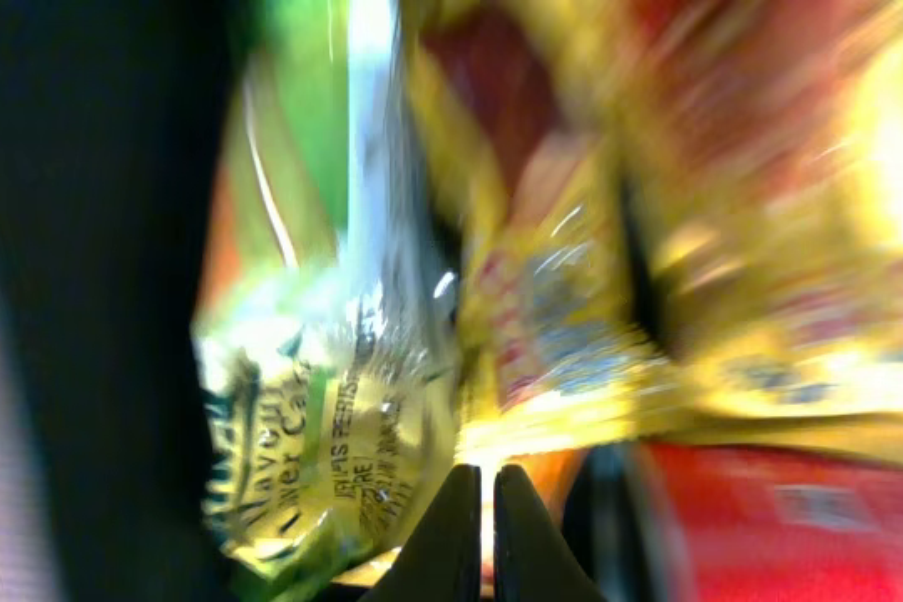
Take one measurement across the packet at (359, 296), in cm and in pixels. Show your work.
Physical span ≈ 4.1 cm
Edges: (208, 305), (446, 291)
Apparent span = √((446 - 208)² + (305 - 291)²) = 238 px
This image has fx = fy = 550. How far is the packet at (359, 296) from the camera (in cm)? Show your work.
Depth = focal length · physical span / apparent span = 550 · 4.1 / 238 = 9.5 cm
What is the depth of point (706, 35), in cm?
9.9
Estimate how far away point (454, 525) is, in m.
0.070
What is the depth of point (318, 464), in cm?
10.4
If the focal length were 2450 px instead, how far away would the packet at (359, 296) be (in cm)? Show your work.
Depth = focal length · physical span / apparent span = 2450 · 4.1 / 238 = 42.2 cm
